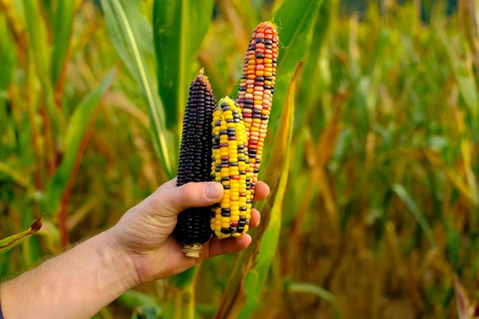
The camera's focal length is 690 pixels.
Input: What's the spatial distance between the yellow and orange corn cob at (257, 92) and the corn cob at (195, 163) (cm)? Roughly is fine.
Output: 10 cm
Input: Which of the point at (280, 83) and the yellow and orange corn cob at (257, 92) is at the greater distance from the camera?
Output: The point at (280, 83)
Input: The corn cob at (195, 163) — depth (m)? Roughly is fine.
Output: 0.72 m
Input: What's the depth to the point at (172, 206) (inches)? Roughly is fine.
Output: 28 in
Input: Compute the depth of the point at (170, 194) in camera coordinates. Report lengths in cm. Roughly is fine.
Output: 71 cm
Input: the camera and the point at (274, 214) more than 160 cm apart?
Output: No
